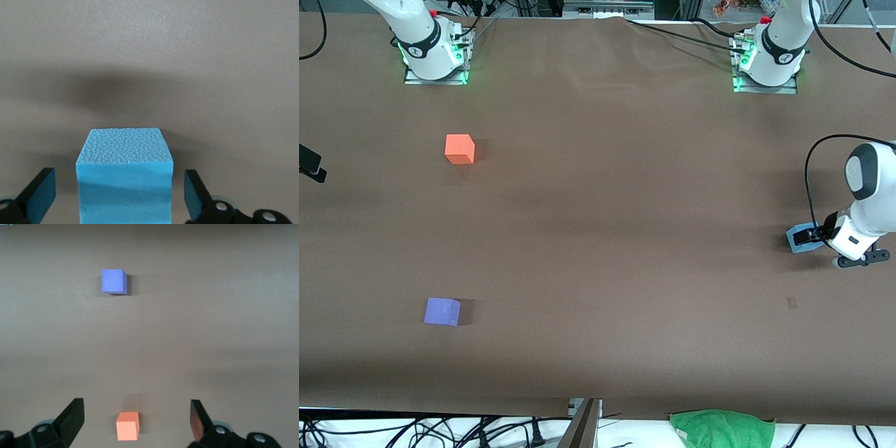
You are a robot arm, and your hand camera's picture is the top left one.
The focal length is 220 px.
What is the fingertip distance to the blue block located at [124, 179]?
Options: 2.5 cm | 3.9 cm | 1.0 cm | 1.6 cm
3.9 cm
